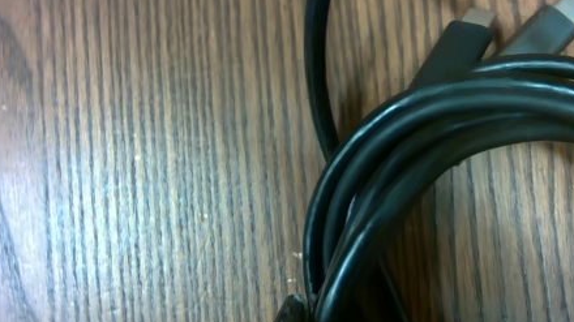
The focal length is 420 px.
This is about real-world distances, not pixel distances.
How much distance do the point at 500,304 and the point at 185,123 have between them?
0.318ft

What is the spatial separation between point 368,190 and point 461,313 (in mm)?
44

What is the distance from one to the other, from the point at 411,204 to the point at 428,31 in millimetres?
49

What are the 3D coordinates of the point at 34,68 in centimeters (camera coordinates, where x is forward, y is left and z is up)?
(12.8, 7.1, 2.6)

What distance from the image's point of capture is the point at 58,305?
0.402 ft

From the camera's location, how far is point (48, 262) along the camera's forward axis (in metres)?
0.124

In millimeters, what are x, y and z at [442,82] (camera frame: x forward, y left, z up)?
(90, -34, 17)

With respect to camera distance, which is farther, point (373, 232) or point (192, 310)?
point (192, 310)

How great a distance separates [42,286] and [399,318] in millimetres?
97

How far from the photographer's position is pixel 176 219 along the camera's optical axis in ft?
0.389

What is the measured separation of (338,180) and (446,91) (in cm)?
3.2

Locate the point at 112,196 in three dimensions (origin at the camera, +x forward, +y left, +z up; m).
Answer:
(0.122, 0.047, -0.010)

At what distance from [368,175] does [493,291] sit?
47mm

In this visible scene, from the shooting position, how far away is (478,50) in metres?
0.104

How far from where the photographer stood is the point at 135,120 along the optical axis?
122 mm

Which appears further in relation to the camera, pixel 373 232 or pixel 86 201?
pixel 86 201

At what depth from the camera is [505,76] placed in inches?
3.36

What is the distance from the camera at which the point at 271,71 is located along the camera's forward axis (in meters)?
0.117

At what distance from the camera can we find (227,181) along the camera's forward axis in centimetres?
11.7

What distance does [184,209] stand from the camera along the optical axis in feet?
0.388

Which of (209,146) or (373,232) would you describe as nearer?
(373,232)
